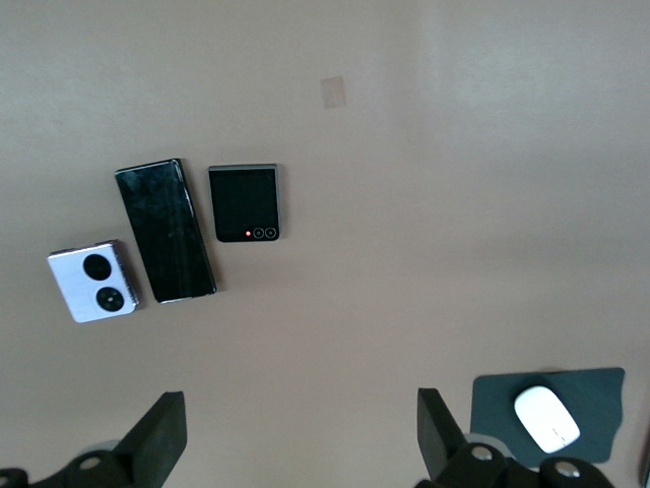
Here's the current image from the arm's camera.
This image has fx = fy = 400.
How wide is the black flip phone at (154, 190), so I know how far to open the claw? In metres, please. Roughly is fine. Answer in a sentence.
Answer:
A grasp on the black flip phone at (154, 190) requires a jaw opening of about 0.07 metres.
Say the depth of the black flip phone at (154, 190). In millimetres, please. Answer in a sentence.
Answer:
The distance from the camera to the black flip phone at (154, 190) is 426 millimetres.
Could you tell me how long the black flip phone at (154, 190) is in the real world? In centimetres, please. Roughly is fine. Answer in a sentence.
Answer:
The estimated length of the black flip phone at (154, 190) is 16 centimetres.
